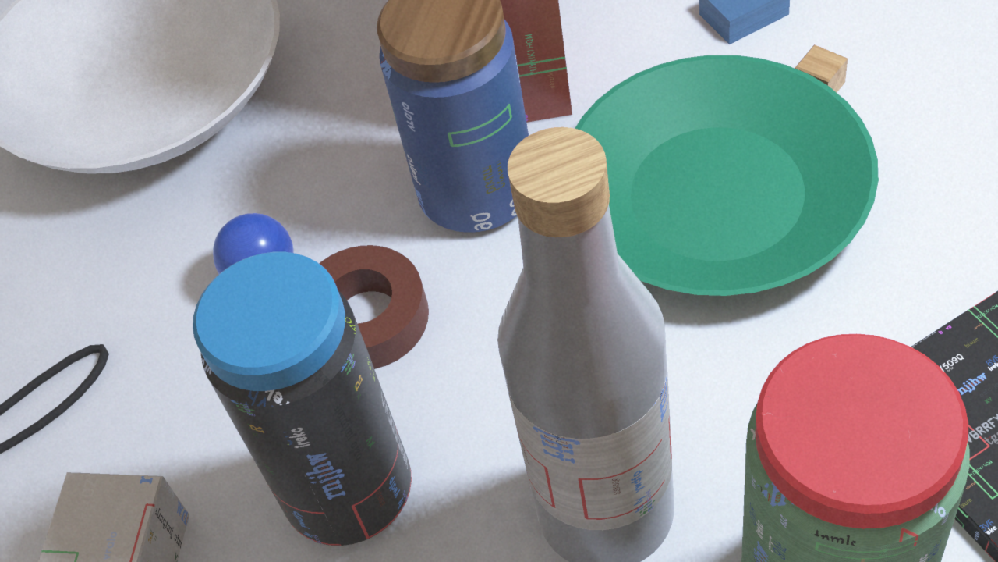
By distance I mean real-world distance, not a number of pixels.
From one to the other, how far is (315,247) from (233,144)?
93 mm

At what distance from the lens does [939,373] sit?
46.0cm

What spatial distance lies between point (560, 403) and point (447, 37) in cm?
20.5

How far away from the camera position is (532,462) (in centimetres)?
53.1

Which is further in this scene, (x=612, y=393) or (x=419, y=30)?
(x=419, y=30)

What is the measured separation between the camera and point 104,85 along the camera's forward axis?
79.3 cm

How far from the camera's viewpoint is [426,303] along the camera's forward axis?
2.204 ft

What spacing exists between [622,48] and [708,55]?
6.1cm

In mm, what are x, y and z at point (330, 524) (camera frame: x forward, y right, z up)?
(584, -72, -104)

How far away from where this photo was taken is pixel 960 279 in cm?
64.7

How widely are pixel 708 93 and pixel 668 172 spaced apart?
0.166 feet

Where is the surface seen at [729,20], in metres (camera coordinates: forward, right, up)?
(0.741, 0.124, 0.140)

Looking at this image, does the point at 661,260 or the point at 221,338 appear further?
the point at 661,260

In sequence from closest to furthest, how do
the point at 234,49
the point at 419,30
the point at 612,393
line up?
the point at 612,393, the point at 419,30, the point at 234,49

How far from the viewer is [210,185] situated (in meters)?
0.743

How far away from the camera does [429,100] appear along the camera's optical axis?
617mm

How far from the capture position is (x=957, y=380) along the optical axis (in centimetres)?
60.4
